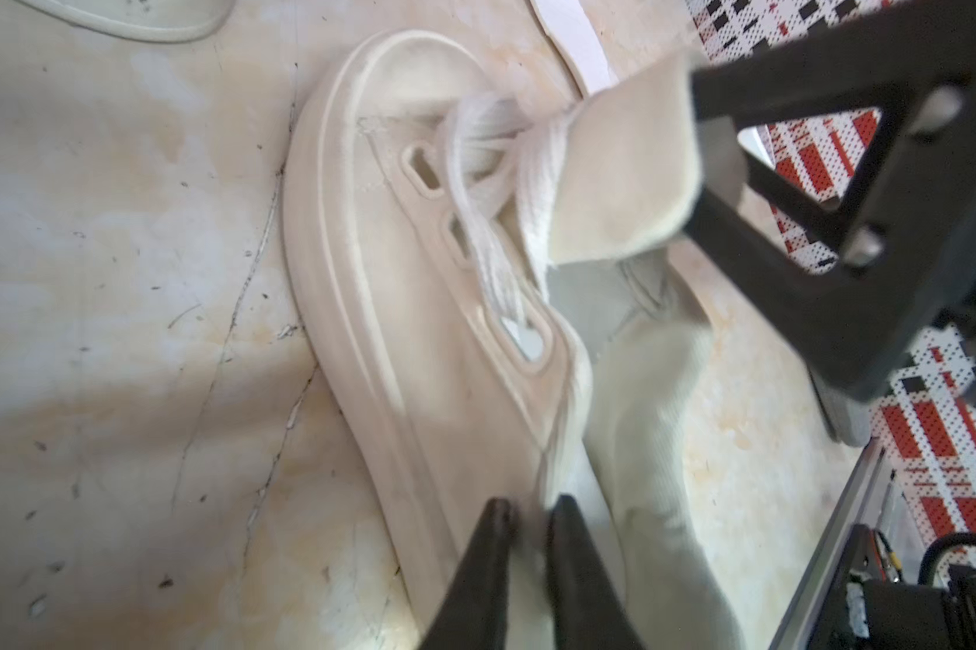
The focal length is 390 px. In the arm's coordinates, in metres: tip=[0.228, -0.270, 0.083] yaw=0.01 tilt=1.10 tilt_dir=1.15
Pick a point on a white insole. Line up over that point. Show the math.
White insole: at (563, 22)
Where the gripper would land: (405, 516)
Gap right in the image ≈ 0.083 m
Gap up in the image ≈ 0.351 m
Image right, in the arm's axes = (cos(yaw), sin(yaw)) = (cos(0.01), sin(0.01)) = (1.000, 0.010)
Image up, in the arm's axes = (-sin(yaw), cos(yaw)) = (-0.010, 1.000)
Move = gap right × image right + gap up × image up = 0.083 × (1.000, 0.010) + 0.351 × (-0.010, 1.000) = (0.079, 0.352) m
Target = tip + move = (0.228, -0.270) + (0.079, 0.352) = (0.307, 0.082) m
Length of the move = √(0.079² + 0.352²) = 0.361 m
Lined up before the move (within 0.02 m)? 0.361 ≥ 0.02, so no
